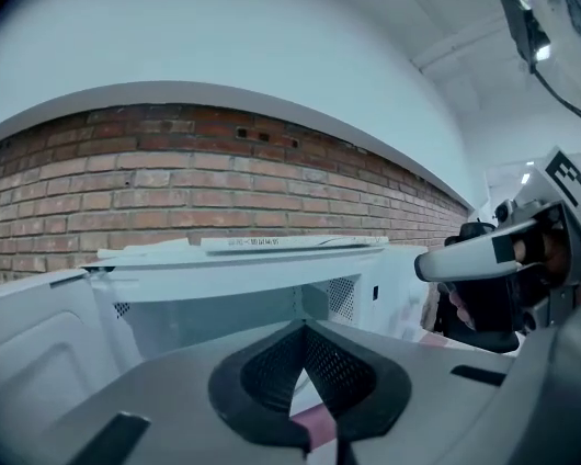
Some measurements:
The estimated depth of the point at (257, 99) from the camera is 0.416 m.
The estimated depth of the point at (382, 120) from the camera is 0.619 m.
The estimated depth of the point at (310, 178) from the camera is 0.612 m.
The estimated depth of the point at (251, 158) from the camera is 0.521 m.
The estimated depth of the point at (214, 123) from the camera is 0.469 m.
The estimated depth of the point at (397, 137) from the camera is 0.669 m.
